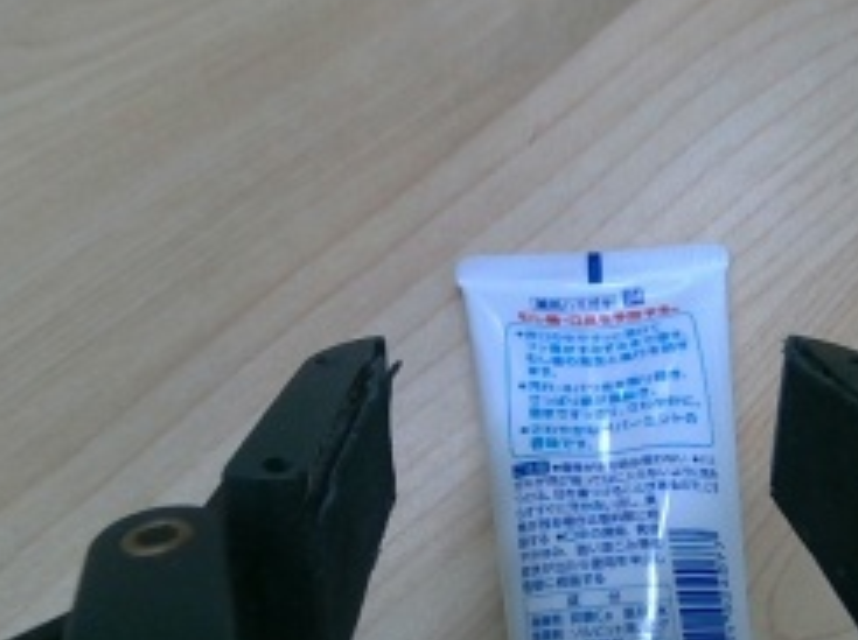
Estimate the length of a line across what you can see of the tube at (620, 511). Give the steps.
Actual size ≈ 4.7 cm
Edges: (500, 519), (738, 504)
Size in the image = √((738 - 500)² + (519 - 504)²) = 238 px
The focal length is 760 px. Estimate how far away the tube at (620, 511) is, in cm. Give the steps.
Depth = focal length · actual size / size in the image = 760 · 4.7 / 238 = 15.0 cm
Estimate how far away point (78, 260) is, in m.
0.185
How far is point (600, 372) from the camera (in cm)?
16.1
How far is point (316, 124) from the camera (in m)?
0.193
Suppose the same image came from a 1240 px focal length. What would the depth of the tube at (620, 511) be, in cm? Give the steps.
Depth = focal length · actual size / size in the image = 1240 · 4.7 / 238 = 24.5 cm
